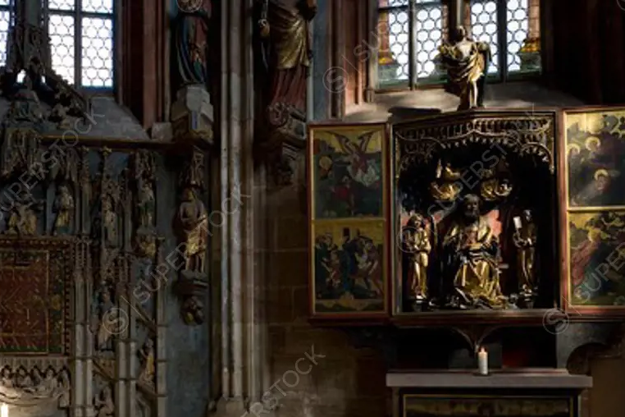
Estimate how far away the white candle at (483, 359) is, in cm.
762.1
